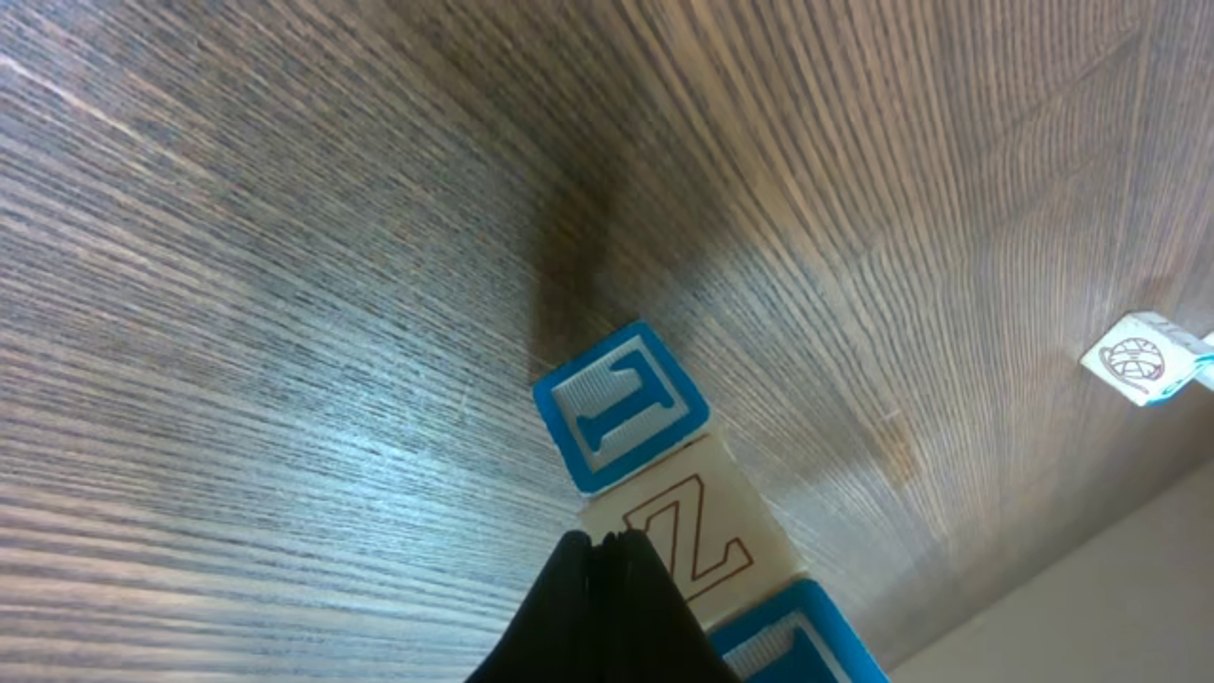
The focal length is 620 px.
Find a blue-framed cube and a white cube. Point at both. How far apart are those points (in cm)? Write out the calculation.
Blue-framed cube: at (621, 405), depth ≈ 12.1 cm
White cube: at (1148, 357), depth ≈ 26.4 cm
Offset in the image plane ≈ 23.2 cm
Depth offset = 26.4 − 12.1 = 14.3 cm
Total distance = √(offset in the image plane² + depth offset²) = √(23.2² + 14.3²) = 27.3 cm
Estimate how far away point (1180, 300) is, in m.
0.291
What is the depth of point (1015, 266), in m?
0.194
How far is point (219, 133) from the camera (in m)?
0.077
